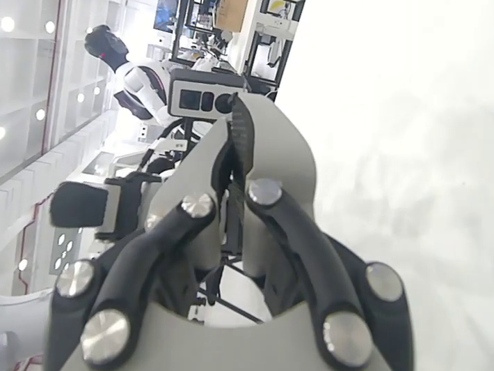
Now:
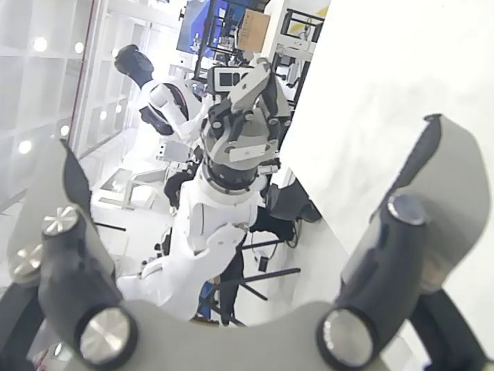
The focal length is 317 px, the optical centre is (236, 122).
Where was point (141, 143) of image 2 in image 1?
[122, 125]
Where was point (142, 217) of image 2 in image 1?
hidden
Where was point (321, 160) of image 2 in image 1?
hidden
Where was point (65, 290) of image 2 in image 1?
on the gripper
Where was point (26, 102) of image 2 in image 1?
out of view
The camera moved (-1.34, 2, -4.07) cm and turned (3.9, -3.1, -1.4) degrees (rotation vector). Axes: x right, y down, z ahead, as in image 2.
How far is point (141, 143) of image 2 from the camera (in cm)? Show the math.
In image 1: (122, 125)
Lens distortion: small
Without the rotation = (122, 125) rotated by (-3.9, 3.1, 1.4) degrees = (140, 144)
Parallax in x = 140 - 141 = -1 px, too small to triangulate
Estimated depth ≈ 565.5 cm
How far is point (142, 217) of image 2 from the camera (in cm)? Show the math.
In image 1: hidden, so can't triangulate
Estimated depth ≈ 530.5 cm
